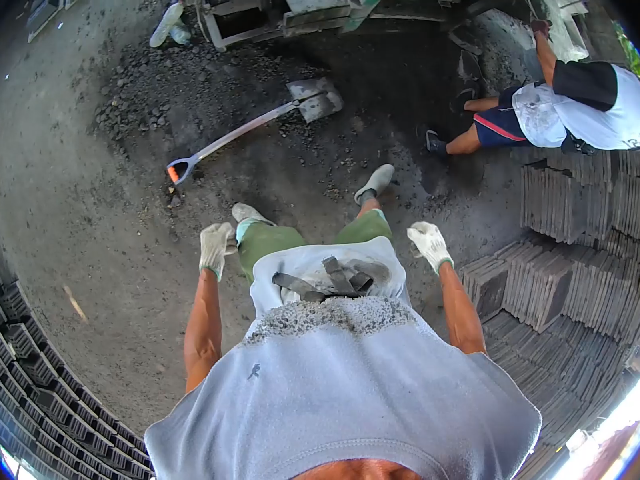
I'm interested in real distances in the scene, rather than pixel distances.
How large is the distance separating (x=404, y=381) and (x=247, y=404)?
0.14 m

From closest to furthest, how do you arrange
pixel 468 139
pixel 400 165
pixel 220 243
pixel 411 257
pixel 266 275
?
pixel 266 275 → pixel 220 243 → pixel 468 139 → pixel 400 165 → pixel 411 257

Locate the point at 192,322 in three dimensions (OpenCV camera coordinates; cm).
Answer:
(-23.1, 15.0, 38.7)

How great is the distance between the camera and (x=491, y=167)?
1302mm

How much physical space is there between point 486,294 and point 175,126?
2042 millimetres

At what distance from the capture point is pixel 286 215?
1.22 meters

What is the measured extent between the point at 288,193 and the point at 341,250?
0.79 m

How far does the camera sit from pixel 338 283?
0.36 metres

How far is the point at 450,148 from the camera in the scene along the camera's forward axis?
1.09 m

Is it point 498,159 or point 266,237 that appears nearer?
point 266,237

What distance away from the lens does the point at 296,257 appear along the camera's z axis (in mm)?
494

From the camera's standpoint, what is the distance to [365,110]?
3.770 feet

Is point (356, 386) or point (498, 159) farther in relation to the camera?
point (498, 159)

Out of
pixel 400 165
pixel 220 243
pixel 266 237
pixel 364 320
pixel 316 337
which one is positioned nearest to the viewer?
pixel 316 337

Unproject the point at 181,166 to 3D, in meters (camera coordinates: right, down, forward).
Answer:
(-0.660, -0.358, 1.009)

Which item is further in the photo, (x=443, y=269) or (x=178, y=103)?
(x=178, y=103)

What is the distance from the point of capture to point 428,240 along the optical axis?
1.823 ft

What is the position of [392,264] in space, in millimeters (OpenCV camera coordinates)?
(131, 43, 429)

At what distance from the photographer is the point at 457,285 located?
45.8cm

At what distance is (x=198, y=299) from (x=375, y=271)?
337 millimetres

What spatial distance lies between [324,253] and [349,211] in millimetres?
847

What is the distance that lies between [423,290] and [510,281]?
2.212 feet

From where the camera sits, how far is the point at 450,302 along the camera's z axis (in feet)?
1.47
